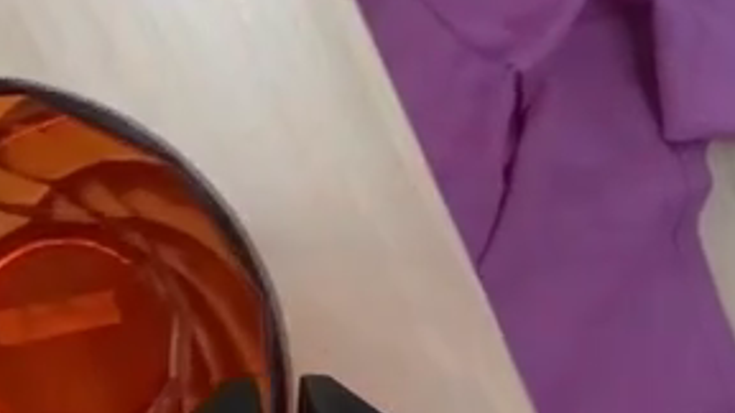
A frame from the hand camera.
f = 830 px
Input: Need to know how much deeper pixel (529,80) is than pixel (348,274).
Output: 156mm
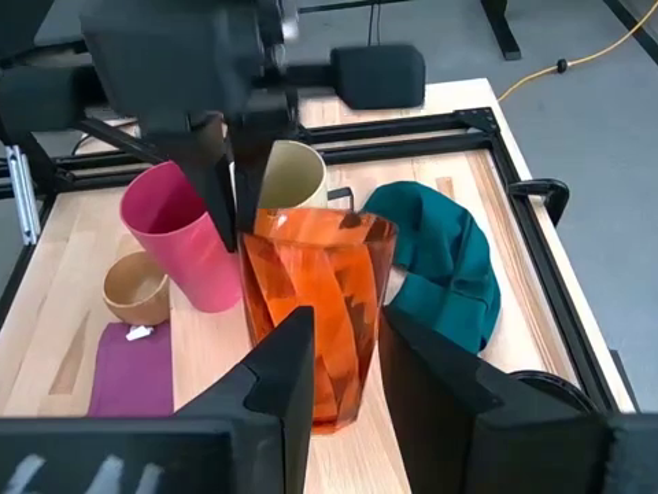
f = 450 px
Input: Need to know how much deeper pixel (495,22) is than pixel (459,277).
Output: 1914mm
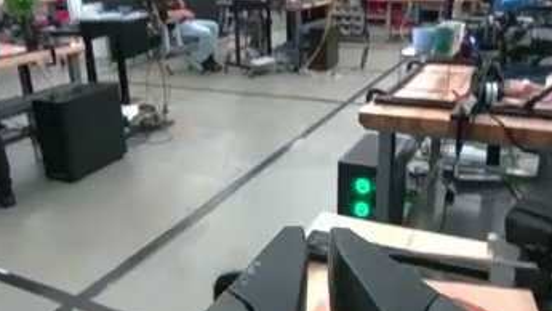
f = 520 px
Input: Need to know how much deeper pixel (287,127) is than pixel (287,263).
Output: 4499mm
